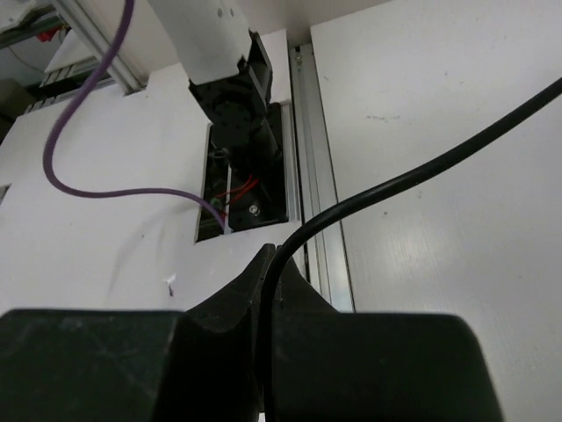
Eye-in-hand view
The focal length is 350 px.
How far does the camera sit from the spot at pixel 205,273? Around 0.374 m.
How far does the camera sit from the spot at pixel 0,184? Around 0.601 m.
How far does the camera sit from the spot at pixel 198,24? Around 0.267 m.
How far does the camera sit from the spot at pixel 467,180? Around 0.345 m.
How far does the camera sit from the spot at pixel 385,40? Around 0.506 m.
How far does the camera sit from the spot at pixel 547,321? Around 0.261 m.
